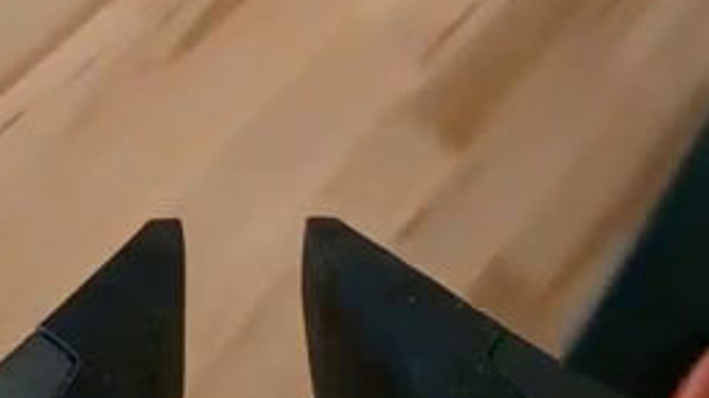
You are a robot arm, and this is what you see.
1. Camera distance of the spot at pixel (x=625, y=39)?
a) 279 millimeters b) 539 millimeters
b)
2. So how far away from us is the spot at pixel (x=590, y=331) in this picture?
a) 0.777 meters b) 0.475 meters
b)
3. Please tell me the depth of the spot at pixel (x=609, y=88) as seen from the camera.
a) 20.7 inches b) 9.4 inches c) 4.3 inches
a)
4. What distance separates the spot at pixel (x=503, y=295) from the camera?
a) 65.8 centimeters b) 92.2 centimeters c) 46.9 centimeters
c)
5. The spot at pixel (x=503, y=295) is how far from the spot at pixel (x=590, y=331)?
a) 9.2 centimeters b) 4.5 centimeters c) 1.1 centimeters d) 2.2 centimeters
b)
